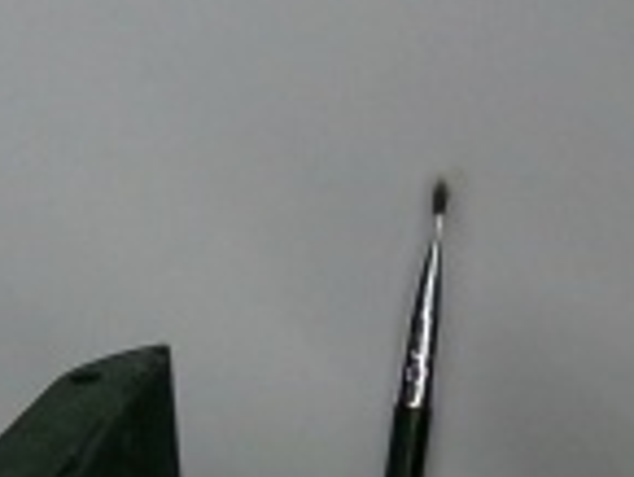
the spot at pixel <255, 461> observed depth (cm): 14.6
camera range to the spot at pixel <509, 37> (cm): 15.5
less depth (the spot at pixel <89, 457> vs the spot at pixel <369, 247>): spot at pixel <89, 457>
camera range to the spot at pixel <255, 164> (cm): 15.4
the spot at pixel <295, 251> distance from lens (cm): 15.1
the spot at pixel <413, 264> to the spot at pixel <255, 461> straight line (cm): 3.9
